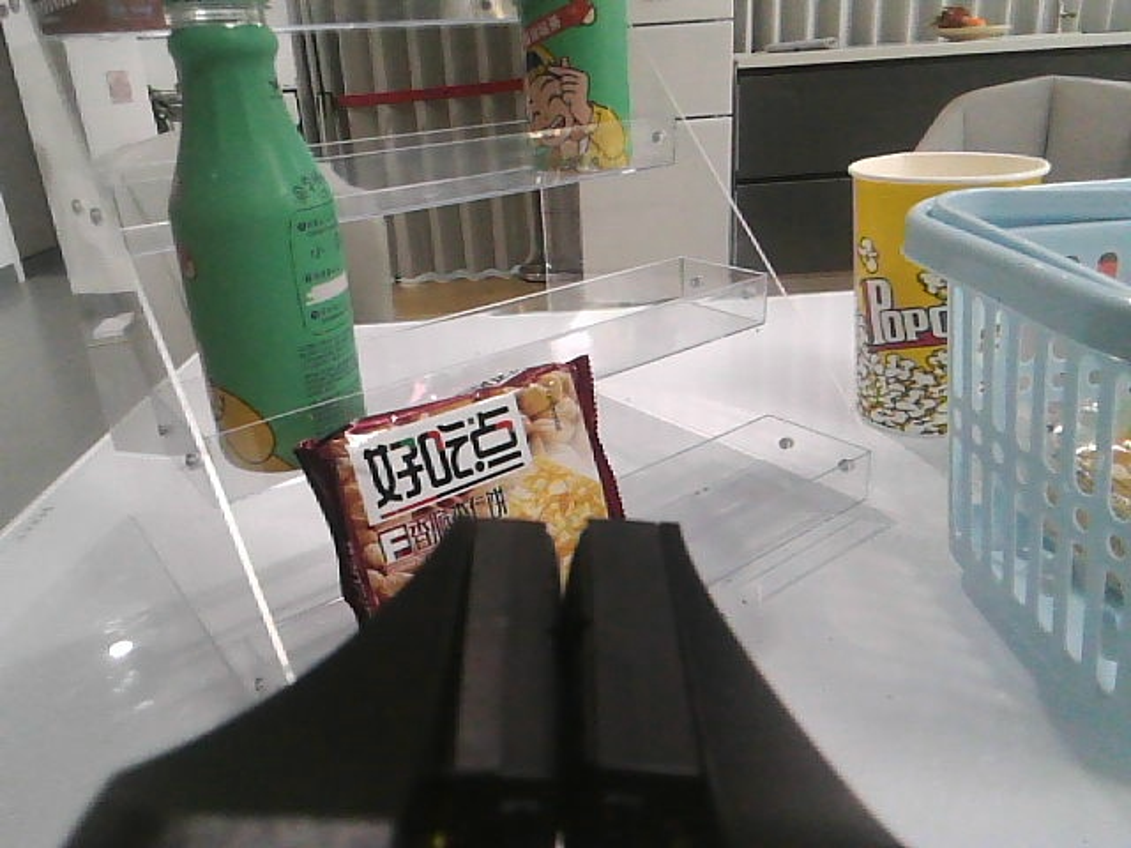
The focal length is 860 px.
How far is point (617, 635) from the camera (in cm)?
8.6
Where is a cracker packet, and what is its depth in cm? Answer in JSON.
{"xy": [469, 477], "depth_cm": 36.8}
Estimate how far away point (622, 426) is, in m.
0.647
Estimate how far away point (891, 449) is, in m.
0.581
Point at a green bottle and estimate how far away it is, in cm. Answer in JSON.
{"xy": [262, 248], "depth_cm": 34.2}
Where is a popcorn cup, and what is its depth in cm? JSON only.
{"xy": [921, 290], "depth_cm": 55.8}
